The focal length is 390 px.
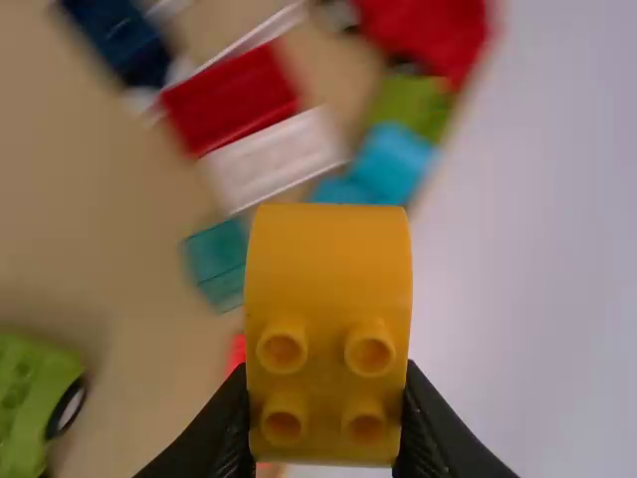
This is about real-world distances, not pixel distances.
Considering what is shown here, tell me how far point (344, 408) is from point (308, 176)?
5.73 inches

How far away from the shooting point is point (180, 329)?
0.680ft

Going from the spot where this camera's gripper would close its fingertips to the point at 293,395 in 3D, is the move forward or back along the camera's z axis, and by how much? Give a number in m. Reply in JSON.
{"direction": "back", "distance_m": 0.018}

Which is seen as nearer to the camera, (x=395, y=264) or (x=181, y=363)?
(x=395, y=264)

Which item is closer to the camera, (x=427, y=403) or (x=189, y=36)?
(x=427, y=403)

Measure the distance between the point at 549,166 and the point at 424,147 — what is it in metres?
0.098

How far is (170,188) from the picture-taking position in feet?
0.679

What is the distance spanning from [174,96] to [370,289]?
16.1 cm

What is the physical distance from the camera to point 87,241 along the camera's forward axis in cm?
20.1

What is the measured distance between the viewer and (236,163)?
199 millimetres

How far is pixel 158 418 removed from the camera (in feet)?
0.671

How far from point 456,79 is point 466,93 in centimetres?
2.5

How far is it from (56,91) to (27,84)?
14 mm

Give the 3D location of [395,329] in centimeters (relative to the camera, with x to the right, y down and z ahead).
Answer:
(1.3, 1.7, 7.5)

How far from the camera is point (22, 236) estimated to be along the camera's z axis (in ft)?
0.645

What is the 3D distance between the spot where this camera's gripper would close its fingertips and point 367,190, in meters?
0.121

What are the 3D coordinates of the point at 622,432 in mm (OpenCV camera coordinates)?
(189, 121, 247)

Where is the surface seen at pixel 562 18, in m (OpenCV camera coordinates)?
(0.151, -0.143, 0.246)

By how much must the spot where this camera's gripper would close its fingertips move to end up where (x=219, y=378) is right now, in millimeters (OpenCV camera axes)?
(-59, 39, 115)

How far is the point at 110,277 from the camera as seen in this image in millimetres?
202

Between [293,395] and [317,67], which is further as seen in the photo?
[317,67]

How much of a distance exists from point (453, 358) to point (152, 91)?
22.2 cm

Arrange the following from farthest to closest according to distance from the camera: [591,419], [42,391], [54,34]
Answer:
[591,419] > [54,34] > [42,391]

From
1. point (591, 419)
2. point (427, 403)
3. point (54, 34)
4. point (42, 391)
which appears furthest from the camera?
point (591, 419)

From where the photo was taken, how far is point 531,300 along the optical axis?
0.784 ft

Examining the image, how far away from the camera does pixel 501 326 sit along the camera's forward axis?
0.773 ft

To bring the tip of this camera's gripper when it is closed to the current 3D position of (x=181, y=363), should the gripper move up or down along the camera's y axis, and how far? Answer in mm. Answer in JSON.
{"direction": "down", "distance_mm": 30}
